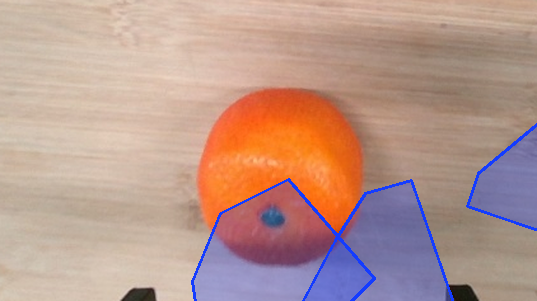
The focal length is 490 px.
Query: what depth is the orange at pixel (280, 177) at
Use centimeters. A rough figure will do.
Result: ~18 centimeters
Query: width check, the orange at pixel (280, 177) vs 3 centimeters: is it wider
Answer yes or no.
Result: Yes
